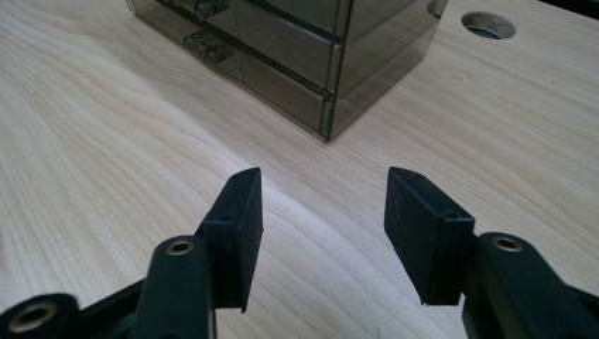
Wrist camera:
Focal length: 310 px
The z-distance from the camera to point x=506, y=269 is 5.8 cm.
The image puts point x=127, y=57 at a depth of 24.7 cm.
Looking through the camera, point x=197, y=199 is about 17.1 cm away.
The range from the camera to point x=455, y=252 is 7.1 cm.
